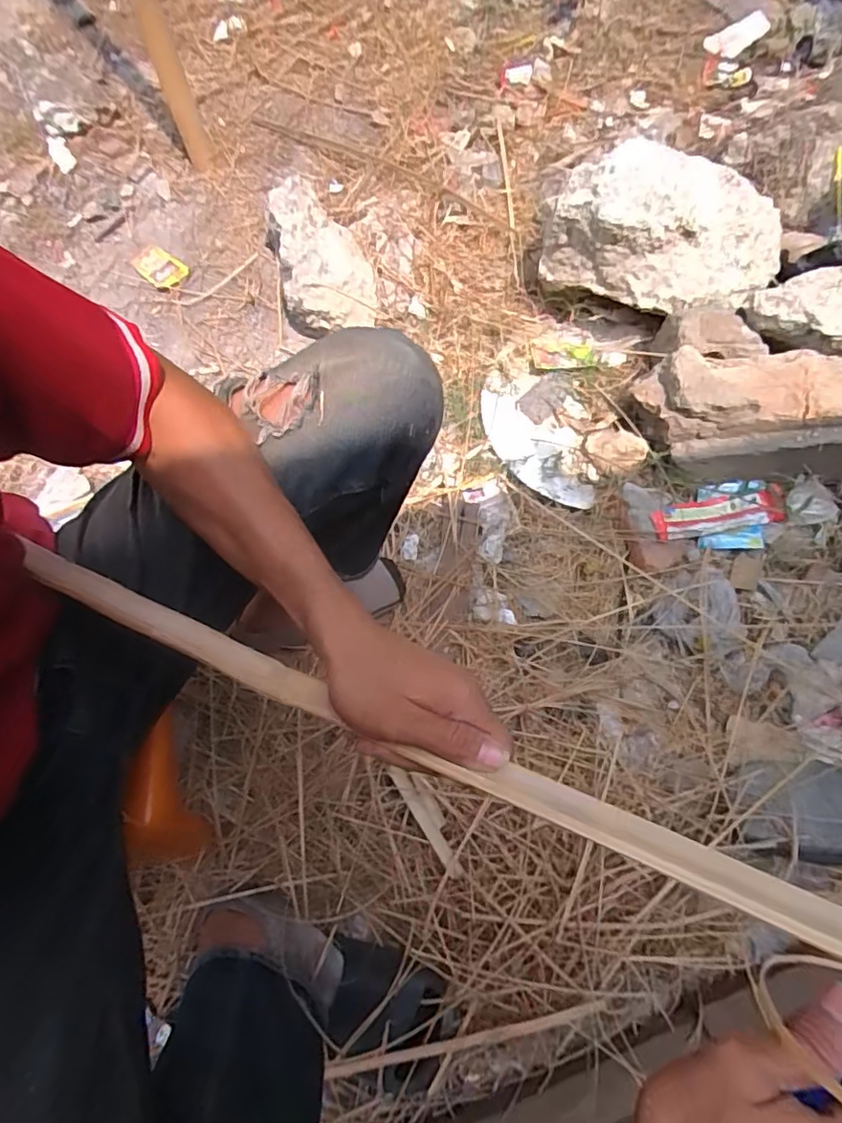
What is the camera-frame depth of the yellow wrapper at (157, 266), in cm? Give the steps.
Opposite edges: (139, 254), (180, 283)
True size across the view ~ 9.5 cm
Size in pixels = sqrt((180 - 139)**2 + (283 - 254)**2) = 50 px
Focal length ~ 570 px
Distance from the camera = focal length * true size / size in pixels = 570 * 9.5 / 50 = 108.3 cm
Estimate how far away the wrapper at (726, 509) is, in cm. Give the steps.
Opposite edges: (653, 527), (782, 501)
True size across the view ~ 20.3 cm
Size in pixels = sqrt((782 - 653)**2 + (527 - 501)**2) = 132 px
Distance from the camera = focal length * true size / size in pixels = 570 * 20.3 / 132 = 87.7 cm
